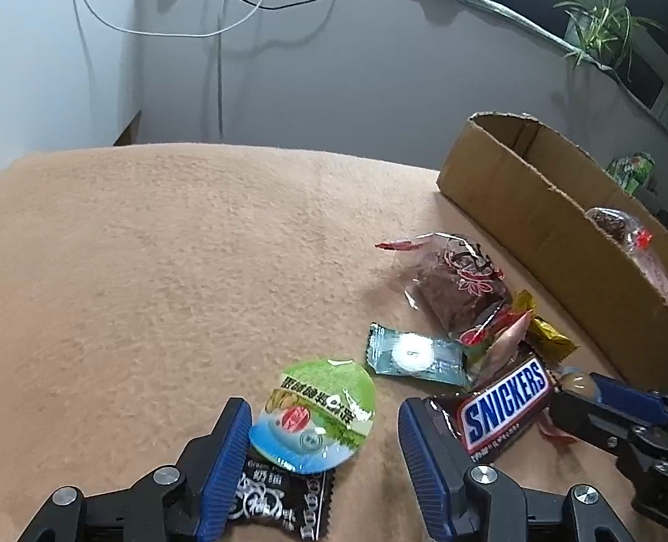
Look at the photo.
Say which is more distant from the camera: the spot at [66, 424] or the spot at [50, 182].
That would be the spot at [50, 182].
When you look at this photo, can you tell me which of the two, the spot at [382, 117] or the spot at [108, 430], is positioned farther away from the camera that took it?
That's the spot at [382, 117].
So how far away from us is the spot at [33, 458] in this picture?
Maybe 8.3 cm.
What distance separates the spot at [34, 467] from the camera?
Estimated at 8.1 cm.
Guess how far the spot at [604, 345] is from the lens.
It's 18.6 cm away.
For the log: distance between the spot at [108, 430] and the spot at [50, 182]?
approx 18.1 cm
